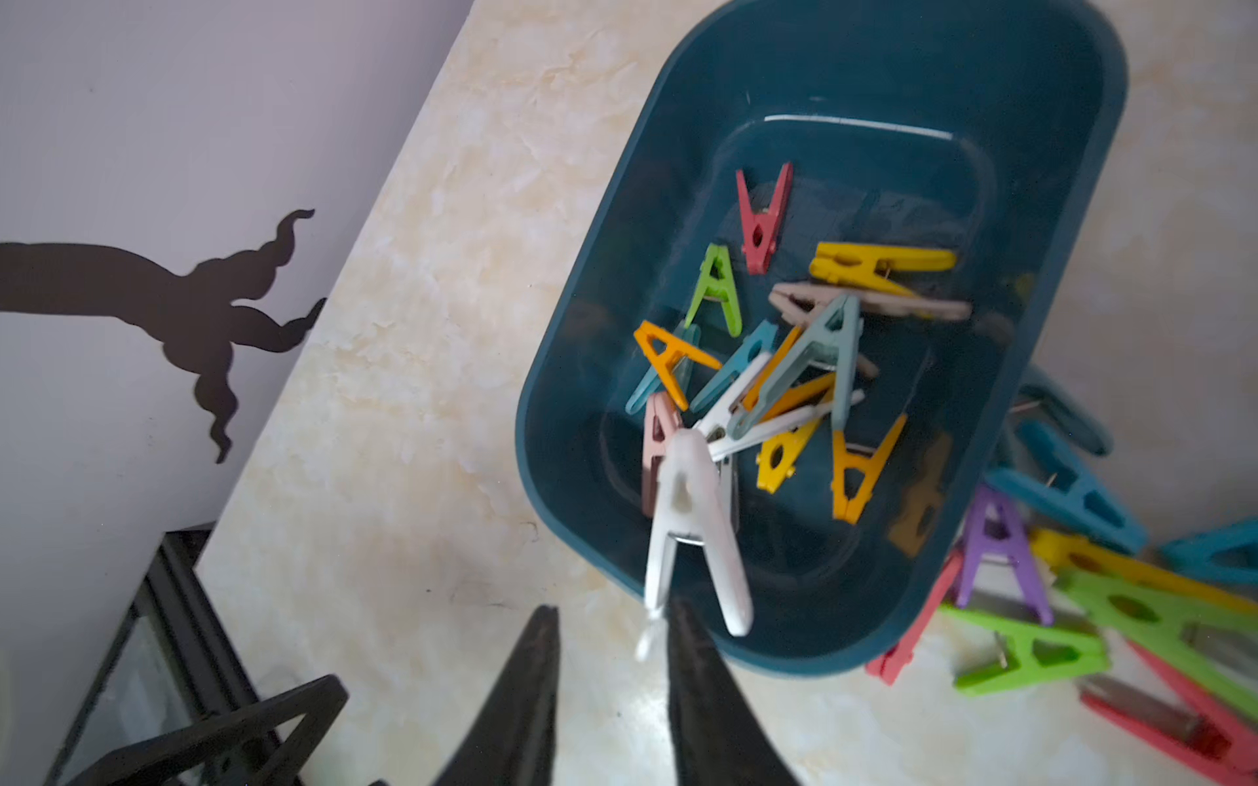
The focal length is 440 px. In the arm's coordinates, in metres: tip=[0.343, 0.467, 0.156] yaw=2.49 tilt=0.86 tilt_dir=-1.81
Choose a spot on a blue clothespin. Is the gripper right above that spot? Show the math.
Blue clothespin: at (1072, 498)
Spot straight below the gripper: (716, 591)
Offset right in the picture ~ 0.127 m
Offset up in the picture ~ 0.034 m
Picture right, in the arm's axes = (cos(yaw), sin(yaw)) = (cos(2.49), sin(2.49)) = (-0.795, 0.606)
Picture up, in the arm's axes = (-sin(yaw), cos(yaw)) = (-0.606, -0.795)
Move = offset right * picture right + offset up * picture up = 0.127 * (-0.795, 0.606) + 0.034 * (-0.606, -0.795) = (-0.122, 0.050) m
Goal = tip + move = (0.343, 0.467) + (-0.122, 0.050) = (0.221, 0.517) m
Distance to move = sqrt((-0.122)**2 + 0.050**2) = 0.132 m
Lined up (within 0.02 m)? 0.132 >= 0.02, so no
